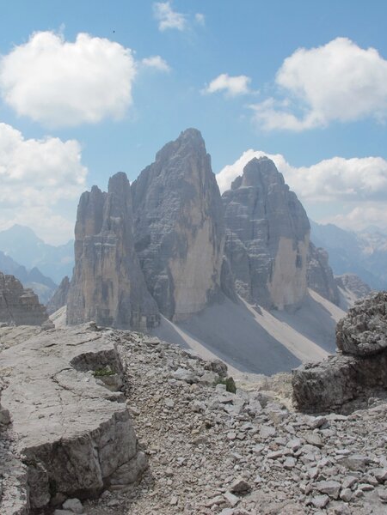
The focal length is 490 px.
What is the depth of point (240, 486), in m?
7.73
